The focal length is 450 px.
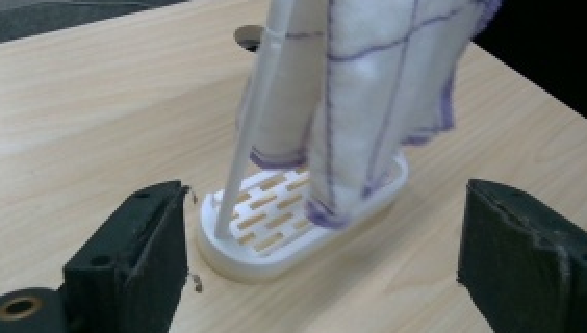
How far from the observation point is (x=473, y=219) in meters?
0.090

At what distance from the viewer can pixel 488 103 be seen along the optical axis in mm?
473

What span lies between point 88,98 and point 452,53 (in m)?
0.259

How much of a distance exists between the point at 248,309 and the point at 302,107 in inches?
4.92

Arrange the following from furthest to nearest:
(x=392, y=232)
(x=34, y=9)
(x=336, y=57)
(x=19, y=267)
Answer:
(x=34, y=9)
(x=392, y=232)
(x=19, y=267)
(x=336, y=57)

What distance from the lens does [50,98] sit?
1.080 ft

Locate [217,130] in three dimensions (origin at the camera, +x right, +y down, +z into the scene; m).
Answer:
(-0.059, -0.028, 0.350)

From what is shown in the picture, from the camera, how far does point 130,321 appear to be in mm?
66

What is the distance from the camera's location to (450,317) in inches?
11.39

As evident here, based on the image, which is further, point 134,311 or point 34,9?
point 34,9

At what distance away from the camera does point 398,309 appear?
284 mm

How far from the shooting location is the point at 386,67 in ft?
0.623

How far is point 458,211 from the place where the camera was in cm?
35.6

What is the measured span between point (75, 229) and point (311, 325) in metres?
0.151

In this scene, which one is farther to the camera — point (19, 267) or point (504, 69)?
point (504, 69)

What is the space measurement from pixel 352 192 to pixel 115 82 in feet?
0.777

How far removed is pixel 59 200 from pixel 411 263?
23.3 centimetres

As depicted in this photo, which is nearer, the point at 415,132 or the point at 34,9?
the point at 415,132

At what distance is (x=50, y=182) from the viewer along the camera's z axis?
0.283 metres

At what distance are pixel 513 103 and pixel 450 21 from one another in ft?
1.059

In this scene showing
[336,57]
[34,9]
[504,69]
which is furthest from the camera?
[34,9]

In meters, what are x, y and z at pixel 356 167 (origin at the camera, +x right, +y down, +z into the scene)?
(0.029, 0.001, 0.208)

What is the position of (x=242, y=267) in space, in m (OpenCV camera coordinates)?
(-0.029, 0.058, 0.255)
